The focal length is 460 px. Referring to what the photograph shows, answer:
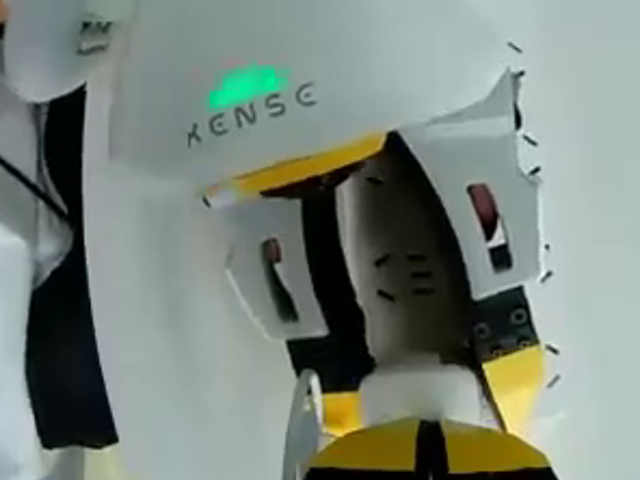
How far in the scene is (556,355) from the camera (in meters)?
0.198

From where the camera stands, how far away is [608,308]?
19.8cm

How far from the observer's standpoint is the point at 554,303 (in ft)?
0.656

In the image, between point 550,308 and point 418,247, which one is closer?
point 418,247

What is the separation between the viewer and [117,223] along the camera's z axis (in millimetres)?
220

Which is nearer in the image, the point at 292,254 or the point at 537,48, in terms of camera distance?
the point at 292,254

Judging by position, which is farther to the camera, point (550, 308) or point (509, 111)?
point (550, 308)

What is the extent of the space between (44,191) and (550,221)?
1.233 feet

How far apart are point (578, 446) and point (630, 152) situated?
0.163 metres

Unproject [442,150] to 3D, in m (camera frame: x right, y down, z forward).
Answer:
(0.032, -0.024, 0.117)

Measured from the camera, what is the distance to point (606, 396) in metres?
0.195

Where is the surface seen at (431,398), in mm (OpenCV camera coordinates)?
(31, 47, 126)

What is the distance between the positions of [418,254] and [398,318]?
2.7cm

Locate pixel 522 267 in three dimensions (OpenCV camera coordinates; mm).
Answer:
(57, 8, 120)

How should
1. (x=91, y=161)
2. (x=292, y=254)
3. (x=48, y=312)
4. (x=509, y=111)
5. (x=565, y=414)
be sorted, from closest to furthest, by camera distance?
1. (x=509, y=111)
2. (x=292, y=254)
3. (x=565, y=414)
4. (x=91, y=161)
5. (x=48, y=312)

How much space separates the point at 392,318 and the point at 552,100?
0.140 meters

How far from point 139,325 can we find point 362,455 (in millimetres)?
158

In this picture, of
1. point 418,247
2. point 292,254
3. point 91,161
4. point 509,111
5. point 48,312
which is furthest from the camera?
point 48,312

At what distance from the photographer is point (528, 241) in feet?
0.387

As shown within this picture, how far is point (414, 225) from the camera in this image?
0.176m

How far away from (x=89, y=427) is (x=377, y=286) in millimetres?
306

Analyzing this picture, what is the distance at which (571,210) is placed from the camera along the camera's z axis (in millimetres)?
201

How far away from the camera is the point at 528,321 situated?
0.126 metres
